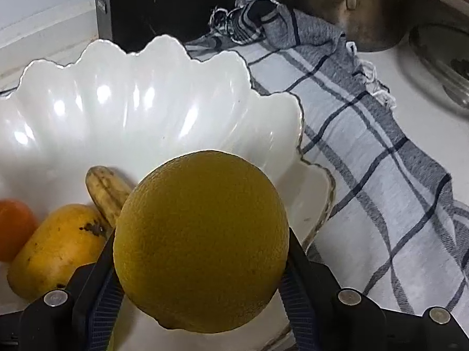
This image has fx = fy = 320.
**Tell me the width of the large yellow citrus fruit in the real world. [centimeters] Answer in JSON.**
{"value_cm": 5.0}

**If you measured from the camera, would the large yellow citrus fruit or the small orange be closer? Answer in JSON.**
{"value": "large yellow citrus fruit"}

